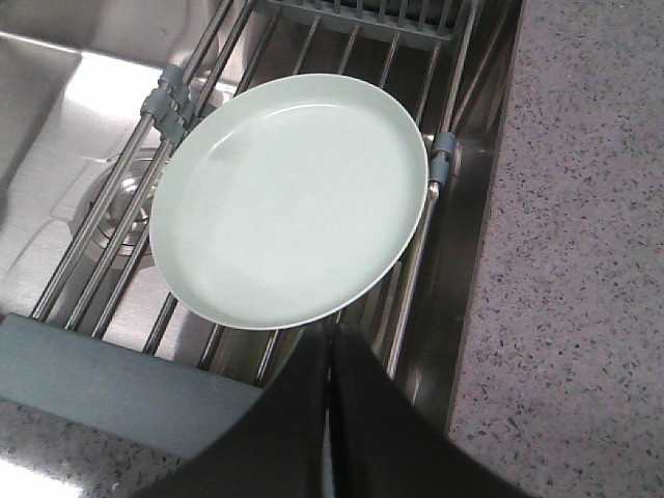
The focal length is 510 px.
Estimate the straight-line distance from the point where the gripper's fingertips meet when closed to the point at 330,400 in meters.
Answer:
0.02

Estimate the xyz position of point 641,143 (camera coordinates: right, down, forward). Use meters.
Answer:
(0.184, -0.054, 0.306)

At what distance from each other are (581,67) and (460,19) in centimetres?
9.7

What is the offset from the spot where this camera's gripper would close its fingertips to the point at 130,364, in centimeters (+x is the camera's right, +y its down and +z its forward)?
(-9.2, 2.9, 11.2)

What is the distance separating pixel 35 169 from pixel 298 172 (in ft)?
1.07

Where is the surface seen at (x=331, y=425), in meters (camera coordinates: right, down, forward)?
(0.000, 0.037, 0.099)

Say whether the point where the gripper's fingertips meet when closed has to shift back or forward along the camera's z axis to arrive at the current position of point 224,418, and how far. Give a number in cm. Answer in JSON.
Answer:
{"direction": "forward", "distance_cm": 10.5}

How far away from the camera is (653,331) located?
0.848 ft

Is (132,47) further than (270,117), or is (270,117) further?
(132,47)

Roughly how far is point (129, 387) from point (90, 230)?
11.3cm

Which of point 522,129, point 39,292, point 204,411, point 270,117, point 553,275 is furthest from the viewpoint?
point 39,292

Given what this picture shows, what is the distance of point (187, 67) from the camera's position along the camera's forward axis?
0.35 meters

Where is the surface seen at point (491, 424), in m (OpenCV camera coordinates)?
(0.075, 0.091, 0.245)

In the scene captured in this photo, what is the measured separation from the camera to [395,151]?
339mm

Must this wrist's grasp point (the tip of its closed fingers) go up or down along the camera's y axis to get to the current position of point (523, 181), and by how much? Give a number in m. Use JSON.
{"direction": "up", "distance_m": 0.061}

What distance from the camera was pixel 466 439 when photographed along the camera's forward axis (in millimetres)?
243

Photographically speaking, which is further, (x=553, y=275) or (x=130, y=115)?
(x=130, y=115)

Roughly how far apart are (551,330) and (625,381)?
0.130ft

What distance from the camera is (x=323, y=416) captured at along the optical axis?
0.08 meters

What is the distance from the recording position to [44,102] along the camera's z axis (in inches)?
21.91

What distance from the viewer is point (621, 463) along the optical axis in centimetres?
23.5

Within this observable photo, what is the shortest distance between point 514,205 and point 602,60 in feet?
0.42

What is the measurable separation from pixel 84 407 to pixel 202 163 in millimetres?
190

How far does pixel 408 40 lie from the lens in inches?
17.14

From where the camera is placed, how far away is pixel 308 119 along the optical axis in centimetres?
36.7

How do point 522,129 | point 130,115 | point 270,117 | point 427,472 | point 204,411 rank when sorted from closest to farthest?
point 427,472
point 204,411
point 522,129
point 270,117
point 130,115

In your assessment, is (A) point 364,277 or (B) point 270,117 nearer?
(A) point 364,277
